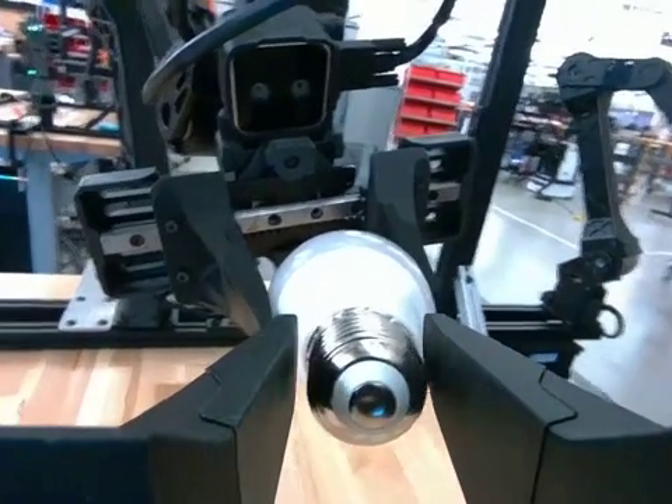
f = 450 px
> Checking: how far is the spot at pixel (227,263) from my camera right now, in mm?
~151 mm
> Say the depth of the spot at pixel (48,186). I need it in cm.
~169.3 cm
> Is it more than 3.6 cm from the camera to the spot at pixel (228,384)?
yes
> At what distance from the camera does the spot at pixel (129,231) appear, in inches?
~7.6 in
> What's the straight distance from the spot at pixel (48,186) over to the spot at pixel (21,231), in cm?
~26.7 cm
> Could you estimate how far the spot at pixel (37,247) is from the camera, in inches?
~70.0 in
